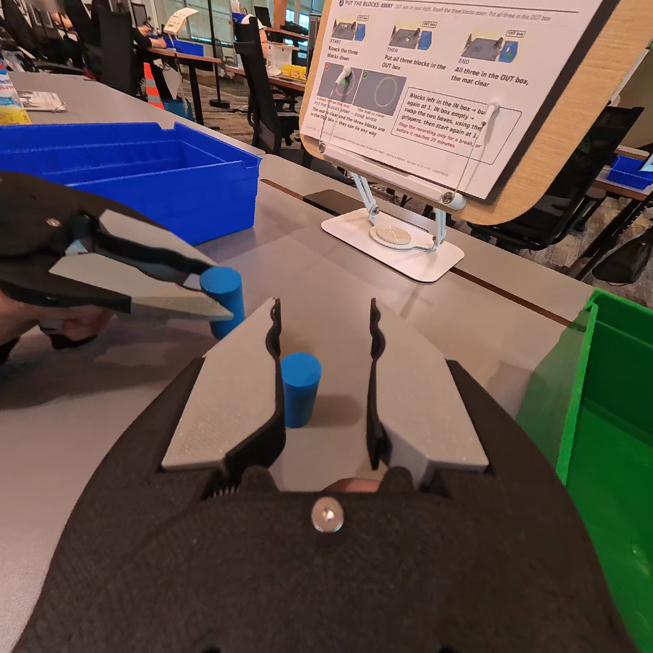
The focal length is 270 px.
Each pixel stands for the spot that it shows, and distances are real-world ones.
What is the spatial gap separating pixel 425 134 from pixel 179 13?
17.011 feet

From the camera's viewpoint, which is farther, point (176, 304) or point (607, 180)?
point (607, 180)

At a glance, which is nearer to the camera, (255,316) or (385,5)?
(255,316)

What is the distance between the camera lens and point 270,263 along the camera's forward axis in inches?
15.24

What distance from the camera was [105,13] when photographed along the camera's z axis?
1.585m

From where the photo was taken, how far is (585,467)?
231mm

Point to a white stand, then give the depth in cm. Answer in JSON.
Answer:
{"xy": [392, 244], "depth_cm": 46.4}

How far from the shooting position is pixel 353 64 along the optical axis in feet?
1.123

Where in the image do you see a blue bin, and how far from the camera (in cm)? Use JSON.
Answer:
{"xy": [169, 183], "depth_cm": 30.9}

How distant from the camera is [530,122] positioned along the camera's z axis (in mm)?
261

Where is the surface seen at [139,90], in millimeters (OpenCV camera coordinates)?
(-1952, -2472, 2867)

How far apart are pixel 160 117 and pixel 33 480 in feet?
3.677

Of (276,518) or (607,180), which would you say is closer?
(276,518)

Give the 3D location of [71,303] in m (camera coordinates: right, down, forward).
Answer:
(-0.144, -0.013, 0.155)

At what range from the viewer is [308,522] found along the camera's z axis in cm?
4.9

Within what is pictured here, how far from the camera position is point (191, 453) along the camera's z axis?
6.4 centimetres

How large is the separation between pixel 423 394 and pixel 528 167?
1.018ft

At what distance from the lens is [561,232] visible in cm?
157.3

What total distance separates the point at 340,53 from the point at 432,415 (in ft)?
1.521
